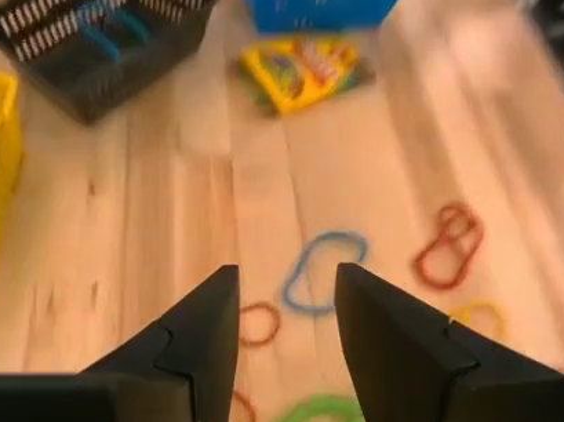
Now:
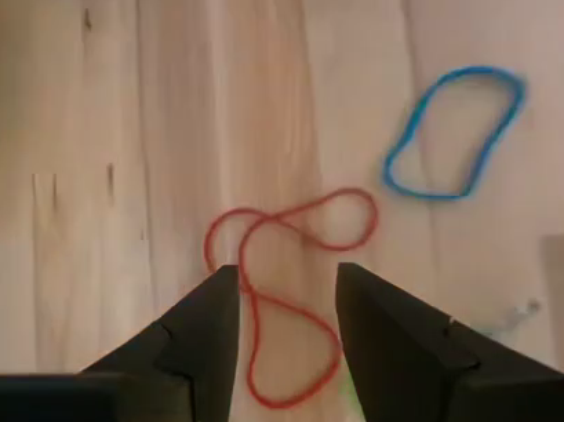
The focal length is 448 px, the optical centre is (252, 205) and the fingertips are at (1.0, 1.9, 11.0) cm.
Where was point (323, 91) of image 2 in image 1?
[245, 242]
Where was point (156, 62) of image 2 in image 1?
[136, 218]
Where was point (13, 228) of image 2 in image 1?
[13, 322]
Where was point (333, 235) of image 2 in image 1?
[250, 334]
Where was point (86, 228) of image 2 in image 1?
[71, 325]
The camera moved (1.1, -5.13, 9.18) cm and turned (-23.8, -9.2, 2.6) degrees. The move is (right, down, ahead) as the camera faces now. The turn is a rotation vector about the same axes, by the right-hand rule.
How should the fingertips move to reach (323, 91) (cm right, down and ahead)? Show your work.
Match in image 1: (245, 242)
Lens distortion: small
Without the rotation = (245, 242) rotated by (23.8, 9.2, -2.6) degrees = (317, 48)
Disparity in y = 48 - 91 = -43 px
Pixels from centre = 48 - 205 = -157 px
Depth = (focal length * move down - pixels from centre * move ahead) / disparity = (448 * (-5.13) - (-157) * 9.18) / (-43) = (-2298.24 - (-1441.26)) / (-43) = -856.98 / (-43) = 19.9 cm
Right of the camera = (x - centre x) * depth / focal length = (323 - 252) * 19.9 / 448 = 3.2 cm
Down from the camera = (y - centre y) * depth / focal length = (91 - 205) * 19.9 / 448 = -5.1 cm
Offset = (right, down, depth) - fingertips = (3.2, -5.1, 19.9) - (1.0, 1.9, 11.0) = (2.2, -7.0, 8.9) cm
Between the fingers? no
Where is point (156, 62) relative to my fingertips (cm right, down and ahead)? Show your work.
Match in image 1: (136, 218)
Lens distortion: small
Without the rotation = (136, 218) rotated by (23.8, 9.2, -2.6) degrees = (202, 29)
Disparity in x = 202 - 156 = 46 px
Pixels from centre = 202 - 252 = -50 px
Depth = (focal length * move right - pixels from centre * move ahead) / disparity = (448 * 1.1 - (-50) * 9.18) / 46 = (492.8 - (-459)) / 46 = 951.8 / 46 = 20.7 cm
Right of the camera = (x - centre x) * depth / focal length = (156 - 252) * 20.7 / 448 = -4.4 cm
Down from the camera = (y - centre y) * depth / focal length = (62 - 205) * 20.7 / 448 = -6.6 cm
Offset = (right, down, depth) - fingertips = (-4.4, -6.6, 20.7) - (1.0, 1.9, 11.0) = (-5.4, -8.5, 9.7) cm
Between the fingers? no
